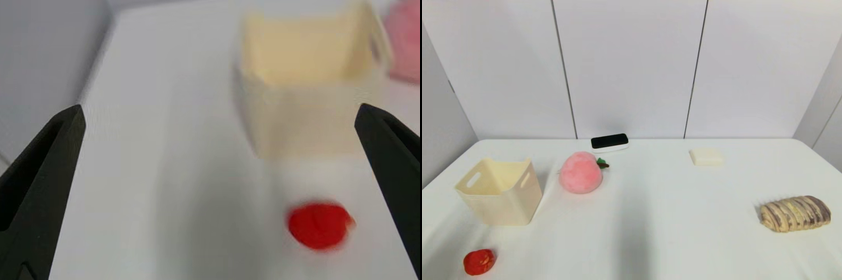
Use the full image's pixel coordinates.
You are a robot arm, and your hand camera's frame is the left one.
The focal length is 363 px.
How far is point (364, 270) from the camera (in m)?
0.30
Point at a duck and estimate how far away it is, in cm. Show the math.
Pixel: (319, 225)
Opposite edges: (305, 246), (330, 201)
Apparent size = √((330 - 305)² + (246 - 201)²) = 51 px
True size ≈ 4.5 cm
Depth = focal length × true size / apparent size = 363 × 4.5 / 51 = 32.0 cm
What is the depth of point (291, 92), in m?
0.30
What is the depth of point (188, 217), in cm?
36.5
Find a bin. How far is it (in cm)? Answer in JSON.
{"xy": [310, 77], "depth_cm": 38.5}
